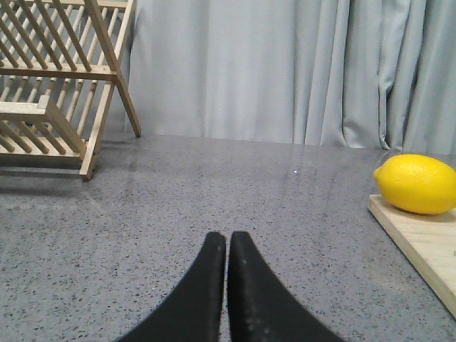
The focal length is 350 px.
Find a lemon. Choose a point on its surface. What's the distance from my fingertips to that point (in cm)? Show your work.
Where the fingertips would meet: pixel (227, 256), depth ≈ 11.6 cm
Lemon: pixel (417, 183), depth ≈ 37.1 cm
Forward = object depth − fingertip depth = 37.1 − 11.6 = 25.5 cm
Right of the fingertips ≈ 19.8 cm
Down from the fingertips ≈ -0.5 cm
Total distance = √(forward² + right² + down²) = √(25.5² + 19.8² + (-0.5)²) = 32.3 cm
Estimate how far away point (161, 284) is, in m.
0.281
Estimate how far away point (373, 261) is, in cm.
32.7
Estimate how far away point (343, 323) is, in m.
0.249
